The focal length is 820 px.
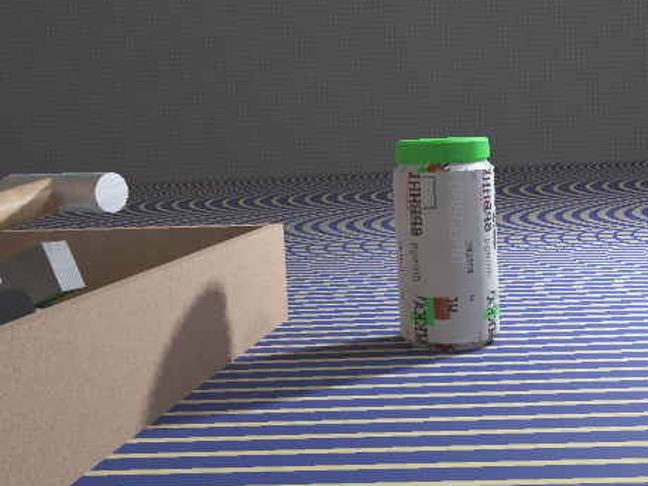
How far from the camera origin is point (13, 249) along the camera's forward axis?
0.70 m

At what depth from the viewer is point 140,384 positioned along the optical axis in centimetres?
42.6

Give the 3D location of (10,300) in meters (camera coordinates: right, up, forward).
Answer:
(-0.144, -0.026, 0.394)

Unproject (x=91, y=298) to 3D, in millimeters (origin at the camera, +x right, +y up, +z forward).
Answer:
(-105, -25, 382)

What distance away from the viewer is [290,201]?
175.4 centimetres

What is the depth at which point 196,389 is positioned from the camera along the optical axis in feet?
1.60

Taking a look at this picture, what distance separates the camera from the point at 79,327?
37.3 centimetres

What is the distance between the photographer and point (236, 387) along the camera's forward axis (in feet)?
1.59

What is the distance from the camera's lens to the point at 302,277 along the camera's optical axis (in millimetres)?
832

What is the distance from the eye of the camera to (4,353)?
1.066 feet

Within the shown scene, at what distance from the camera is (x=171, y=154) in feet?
9.25

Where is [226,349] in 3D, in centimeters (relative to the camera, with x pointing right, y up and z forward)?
(-6.1, -6.7, 53.3)
